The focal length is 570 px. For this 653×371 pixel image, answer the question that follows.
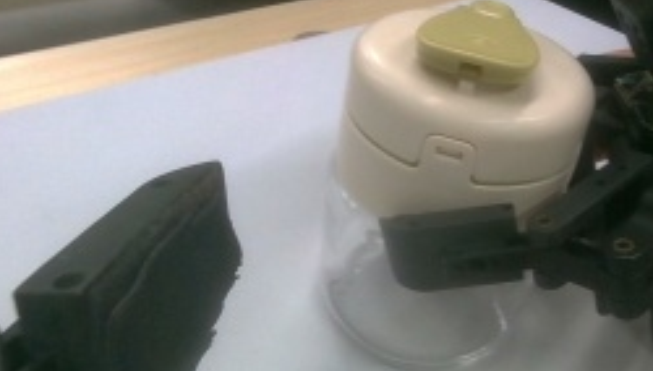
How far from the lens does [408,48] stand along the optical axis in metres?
0.168

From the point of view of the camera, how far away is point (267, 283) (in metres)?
0.248

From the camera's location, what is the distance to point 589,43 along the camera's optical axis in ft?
1.572

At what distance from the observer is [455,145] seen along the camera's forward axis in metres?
0.149

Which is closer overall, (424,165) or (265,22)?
(424,165)

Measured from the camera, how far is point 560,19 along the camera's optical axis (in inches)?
20.33

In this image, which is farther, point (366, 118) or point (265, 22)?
point (265, 22)

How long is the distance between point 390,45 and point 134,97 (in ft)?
0.726

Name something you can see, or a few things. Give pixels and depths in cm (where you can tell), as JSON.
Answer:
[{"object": "clear glass jar", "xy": [416, 309]}, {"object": "olive-yellow knob", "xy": [479, 43], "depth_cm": 14.9}, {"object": "cream lid", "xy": [463, 118], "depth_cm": 14.7}]

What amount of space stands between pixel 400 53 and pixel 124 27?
1731 mm

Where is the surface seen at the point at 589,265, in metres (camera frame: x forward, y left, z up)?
(0.137, -0.066, -0.020)

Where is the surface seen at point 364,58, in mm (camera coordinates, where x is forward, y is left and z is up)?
(167, -11, 37)

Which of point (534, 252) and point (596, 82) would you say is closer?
point (534, 252)

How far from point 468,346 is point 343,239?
2.53 inches

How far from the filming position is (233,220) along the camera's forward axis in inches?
10.87

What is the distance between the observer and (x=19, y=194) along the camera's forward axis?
281 mm

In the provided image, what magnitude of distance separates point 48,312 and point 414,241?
10.3 centimetres

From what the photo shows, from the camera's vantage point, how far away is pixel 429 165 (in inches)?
6.10
